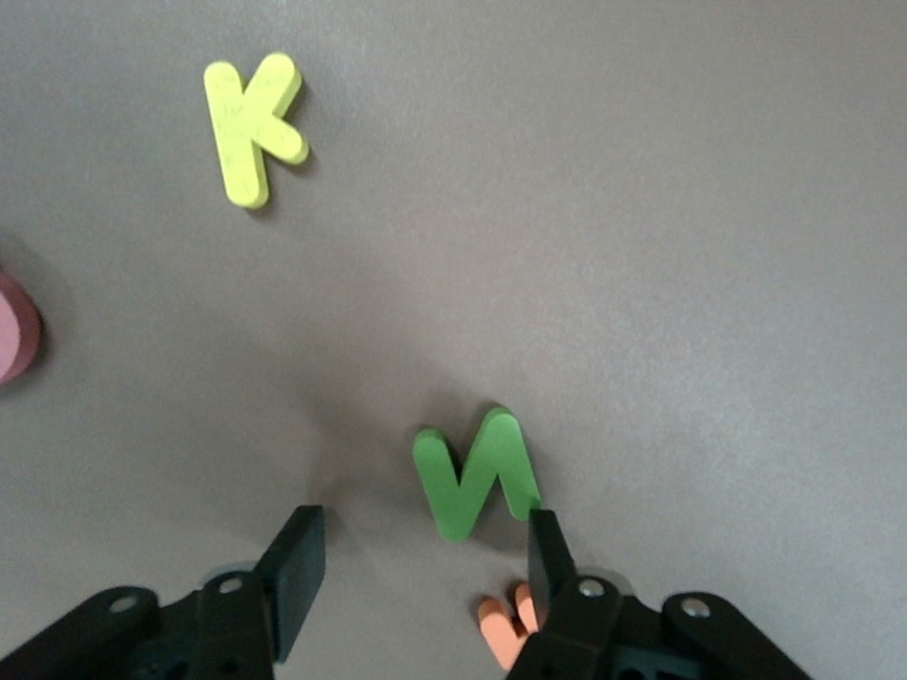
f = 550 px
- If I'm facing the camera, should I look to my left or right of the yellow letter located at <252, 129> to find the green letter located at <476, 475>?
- Left
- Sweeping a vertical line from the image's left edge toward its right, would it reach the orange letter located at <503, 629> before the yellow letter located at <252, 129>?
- No
